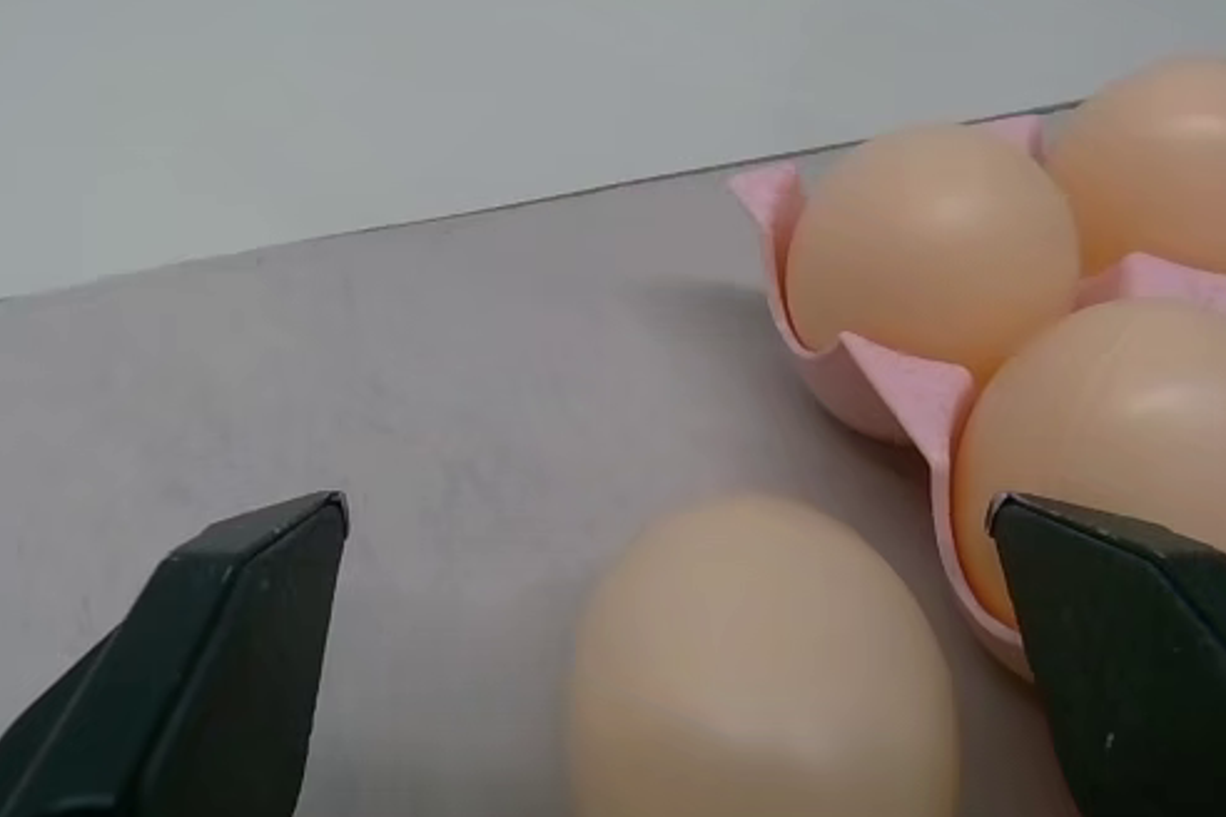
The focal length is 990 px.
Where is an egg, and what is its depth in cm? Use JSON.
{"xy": [766, 721], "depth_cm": 9.0}
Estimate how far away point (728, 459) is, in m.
0.147
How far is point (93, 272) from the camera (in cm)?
16.1
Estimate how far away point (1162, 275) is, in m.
0.132
